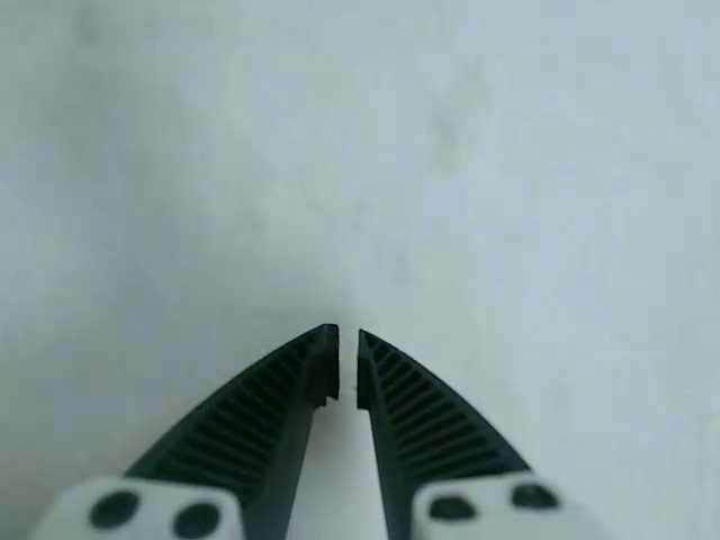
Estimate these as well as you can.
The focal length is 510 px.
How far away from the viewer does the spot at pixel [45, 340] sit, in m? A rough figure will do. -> 0.15 metres or so.
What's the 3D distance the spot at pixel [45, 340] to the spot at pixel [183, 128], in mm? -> They're about 76 millimetres apart.
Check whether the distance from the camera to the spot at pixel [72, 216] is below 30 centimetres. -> yes
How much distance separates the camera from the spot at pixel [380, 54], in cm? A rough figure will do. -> The camera is 17 centimetres from the spot at pixel [380, 54].
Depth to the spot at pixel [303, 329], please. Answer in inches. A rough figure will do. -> 6 inches, roughly.
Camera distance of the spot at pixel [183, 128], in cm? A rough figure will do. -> 16 centimetres or so.
